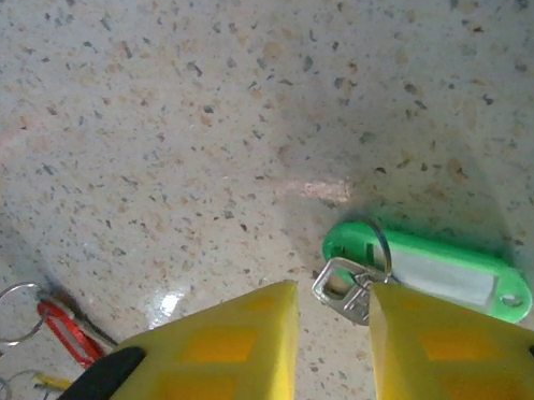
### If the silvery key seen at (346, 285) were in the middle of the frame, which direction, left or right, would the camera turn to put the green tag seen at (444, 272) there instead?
right

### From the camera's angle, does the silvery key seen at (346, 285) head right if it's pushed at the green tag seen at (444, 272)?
yes

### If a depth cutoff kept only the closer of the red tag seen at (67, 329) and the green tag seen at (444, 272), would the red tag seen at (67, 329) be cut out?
yes

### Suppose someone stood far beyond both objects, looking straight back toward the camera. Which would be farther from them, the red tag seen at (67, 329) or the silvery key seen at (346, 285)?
the silvery key

